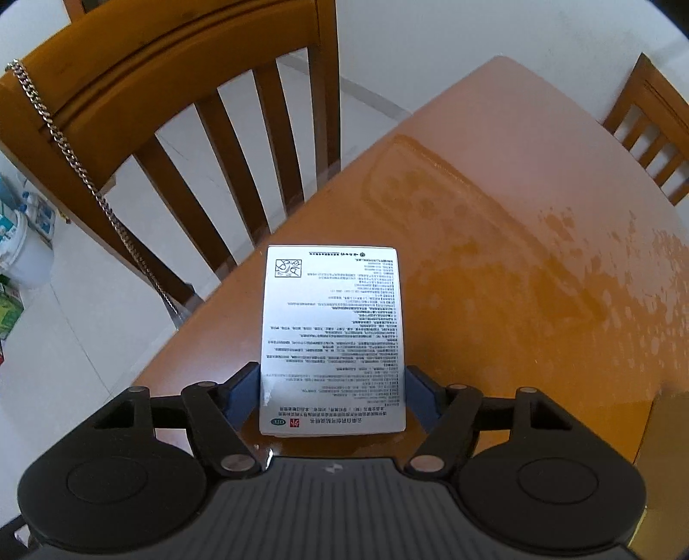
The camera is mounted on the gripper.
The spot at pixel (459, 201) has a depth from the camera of 19.0 cm.
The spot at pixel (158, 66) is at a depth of 17.9 cm.
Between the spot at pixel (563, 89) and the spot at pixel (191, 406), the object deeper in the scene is the spot at pixel (563, 89).
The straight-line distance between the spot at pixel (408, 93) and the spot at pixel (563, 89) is 57.7 cm.
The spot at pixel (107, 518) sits 3.4 cm from the camera.
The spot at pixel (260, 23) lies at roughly 21.5 cm from the camera.
